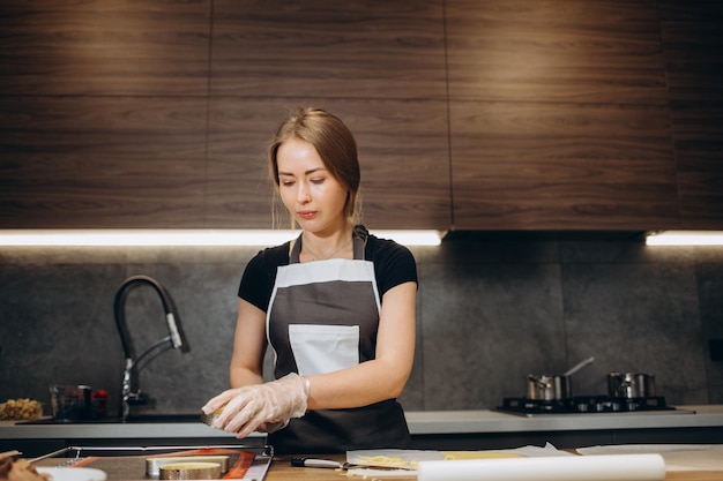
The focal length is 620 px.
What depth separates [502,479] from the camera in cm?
71

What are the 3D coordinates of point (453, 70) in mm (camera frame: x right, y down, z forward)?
(365, -675, 2455)

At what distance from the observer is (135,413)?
2.38 m

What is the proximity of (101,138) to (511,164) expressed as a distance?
156 cm

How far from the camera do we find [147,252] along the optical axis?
256 cm

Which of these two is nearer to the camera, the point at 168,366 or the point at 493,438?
the point at 493,438

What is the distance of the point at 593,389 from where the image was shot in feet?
8.40

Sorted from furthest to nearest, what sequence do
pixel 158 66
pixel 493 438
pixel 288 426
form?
pixel 158 66
pixel 493 438
pixel 288 426

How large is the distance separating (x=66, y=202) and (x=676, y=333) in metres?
2.51

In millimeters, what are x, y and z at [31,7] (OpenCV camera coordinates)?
(-1283, -908, 2404)

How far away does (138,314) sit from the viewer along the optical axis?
2.51m

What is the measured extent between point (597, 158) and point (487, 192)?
0.47m

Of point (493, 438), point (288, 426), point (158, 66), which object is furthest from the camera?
point (158, 66)

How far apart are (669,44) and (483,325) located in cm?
140

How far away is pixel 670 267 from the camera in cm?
270

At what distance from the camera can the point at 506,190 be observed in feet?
7.79

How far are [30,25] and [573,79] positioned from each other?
2144 millimetres

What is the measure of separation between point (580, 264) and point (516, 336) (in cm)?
43

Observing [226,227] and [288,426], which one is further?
[226,227]

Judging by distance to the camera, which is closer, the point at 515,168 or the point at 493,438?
the point at 493,438

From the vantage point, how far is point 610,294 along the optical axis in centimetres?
265

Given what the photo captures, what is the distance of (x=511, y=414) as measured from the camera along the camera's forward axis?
218cm

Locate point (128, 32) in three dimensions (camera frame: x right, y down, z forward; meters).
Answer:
(-0.91, -0.81, 2.40)
